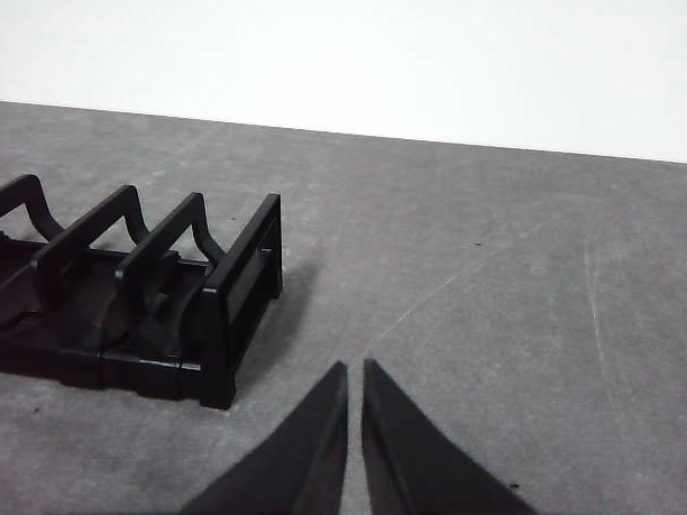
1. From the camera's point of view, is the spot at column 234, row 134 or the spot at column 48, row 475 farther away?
spot at column 234, row 134
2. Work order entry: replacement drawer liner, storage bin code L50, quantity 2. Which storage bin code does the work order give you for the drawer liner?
L50
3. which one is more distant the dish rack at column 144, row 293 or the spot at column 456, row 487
dish rack at column 144, row 293
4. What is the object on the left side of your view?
It is a black rack with upright slanted dividers, like a dish rack.
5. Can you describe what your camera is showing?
A black slotted rack sits on a scuffed grey surface in front of a plain white background, with the dark fingers of a gripper at the bottom.
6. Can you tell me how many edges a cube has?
12 edges
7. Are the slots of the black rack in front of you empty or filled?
Empty
